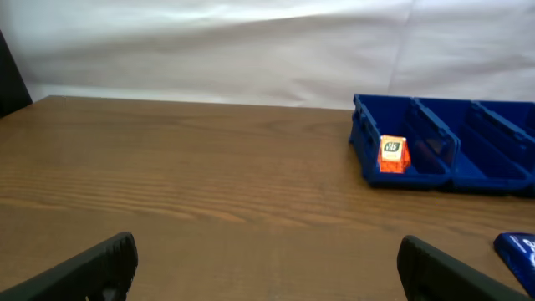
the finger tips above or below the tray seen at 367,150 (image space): Below.
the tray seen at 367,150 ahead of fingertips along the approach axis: 0.284 meters.
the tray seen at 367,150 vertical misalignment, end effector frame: Down: 0.098 meters.
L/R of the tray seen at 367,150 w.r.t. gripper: Right.
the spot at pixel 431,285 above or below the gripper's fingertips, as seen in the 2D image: Below.
